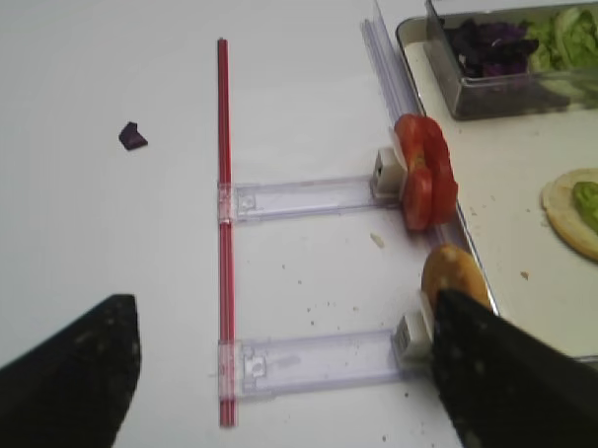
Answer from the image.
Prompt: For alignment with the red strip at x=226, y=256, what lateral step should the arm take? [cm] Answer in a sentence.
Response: The lateral move that lines the hand up with the red strip at x=226, y=256 is 4.4 cm left.

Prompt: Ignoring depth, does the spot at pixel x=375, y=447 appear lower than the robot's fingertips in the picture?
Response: Yes.

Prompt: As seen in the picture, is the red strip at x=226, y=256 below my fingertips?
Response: No.

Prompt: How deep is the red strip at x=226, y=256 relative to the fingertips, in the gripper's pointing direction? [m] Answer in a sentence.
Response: Ignoring sideways offset, the red strip at x=226, y=256 is ahead of the fingertips along the approach axis by 0.244 m.

